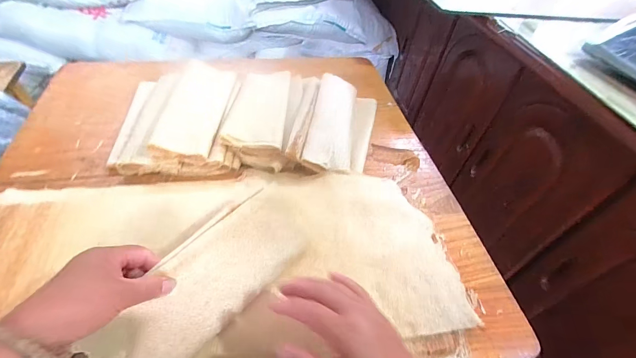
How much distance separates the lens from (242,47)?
1270mm

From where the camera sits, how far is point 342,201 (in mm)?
514

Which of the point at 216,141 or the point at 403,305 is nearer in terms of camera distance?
the point at 403,305

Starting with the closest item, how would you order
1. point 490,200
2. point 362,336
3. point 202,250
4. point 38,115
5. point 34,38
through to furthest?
point 362,336 → point 202,250 → point 38,115 → point 490,200 → point 34,38

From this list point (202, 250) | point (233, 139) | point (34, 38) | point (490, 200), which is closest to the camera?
point (202, 250)

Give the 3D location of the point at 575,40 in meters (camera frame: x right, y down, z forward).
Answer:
(0.674, -0.362, 0.816)

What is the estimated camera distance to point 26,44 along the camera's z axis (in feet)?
3.673

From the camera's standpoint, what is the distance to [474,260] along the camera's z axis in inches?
19.63

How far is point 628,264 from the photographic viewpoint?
553 millimetres

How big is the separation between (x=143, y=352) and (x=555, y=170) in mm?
812

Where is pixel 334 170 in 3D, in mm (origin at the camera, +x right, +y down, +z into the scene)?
(30, -15, 554)

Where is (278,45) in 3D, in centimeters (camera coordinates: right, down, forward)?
(-16.3, -55.6, 129.9)

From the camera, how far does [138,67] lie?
781 millimetres

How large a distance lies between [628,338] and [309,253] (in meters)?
0.632

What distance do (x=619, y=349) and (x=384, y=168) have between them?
559 millimetres

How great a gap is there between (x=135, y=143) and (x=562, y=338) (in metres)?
0.965

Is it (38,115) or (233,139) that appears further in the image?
(38,115)

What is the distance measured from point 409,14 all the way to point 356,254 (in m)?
1.228

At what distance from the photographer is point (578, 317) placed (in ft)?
2.131

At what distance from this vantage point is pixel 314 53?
134.1 centimetres

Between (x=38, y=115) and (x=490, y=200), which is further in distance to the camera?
(x=490, y=200)

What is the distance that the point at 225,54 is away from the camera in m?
1.283

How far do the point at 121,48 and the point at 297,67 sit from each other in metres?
0.772
